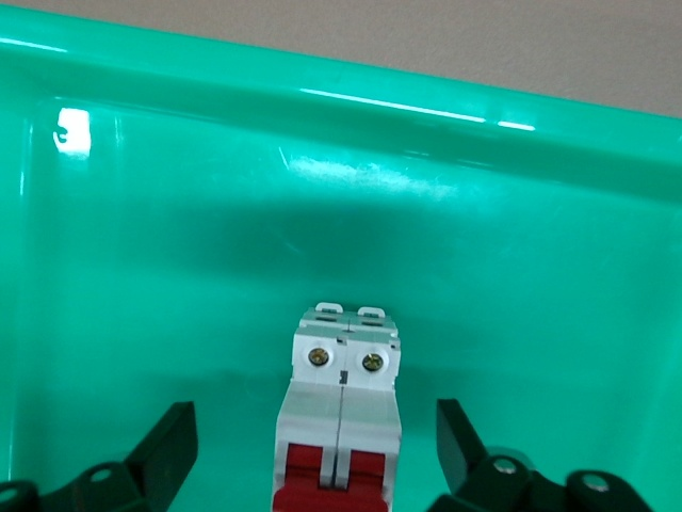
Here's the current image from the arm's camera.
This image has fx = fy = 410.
[request] Could you figure out which of the green tray at (161, 268) and the breaker at (341, 405) is farther away?
[reply] the green tray
[request] Which sits closer to the camera, pixel (644, 237) or pixel (226, 76), in this frame?
[reply] Pretty sure it's pixel (226, 76).
[request] Camera-to-pixel (563, 17) range?
[reply] The camera is 6.2 inches from pixel (563, 17).
[request] What distance is pixel (351, 142) from the camera at?
[reply] Close to 6.5 inches.
[request] What's the distance from my viewpoint to pixel (273, 157)?
[reply] 6.7 inches.
